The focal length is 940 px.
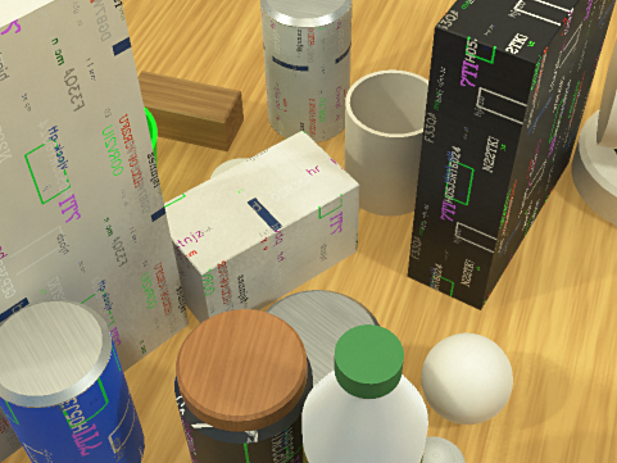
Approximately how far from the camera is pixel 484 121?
0.526m

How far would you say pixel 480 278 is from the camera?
0.625m

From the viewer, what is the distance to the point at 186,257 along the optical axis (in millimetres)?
592

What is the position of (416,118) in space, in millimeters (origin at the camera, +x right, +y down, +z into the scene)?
(81, -85, 709)

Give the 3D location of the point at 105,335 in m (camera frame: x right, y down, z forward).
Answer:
(-0.107, 0.055, 0.499)

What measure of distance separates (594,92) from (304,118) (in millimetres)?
252

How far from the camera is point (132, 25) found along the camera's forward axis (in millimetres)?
852

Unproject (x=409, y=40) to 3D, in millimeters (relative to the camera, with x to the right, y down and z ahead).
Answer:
(89, -168, 834)

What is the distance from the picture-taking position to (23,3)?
1.350ft

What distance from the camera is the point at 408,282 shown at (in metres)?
0.666

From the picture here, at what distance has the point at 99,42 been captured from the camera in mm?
446

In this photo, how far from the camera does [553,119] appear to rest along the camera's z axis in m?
0.593

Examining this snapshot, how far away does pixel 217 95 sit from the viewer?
74.3cm

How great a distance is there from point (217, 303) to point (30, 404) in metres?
0.166
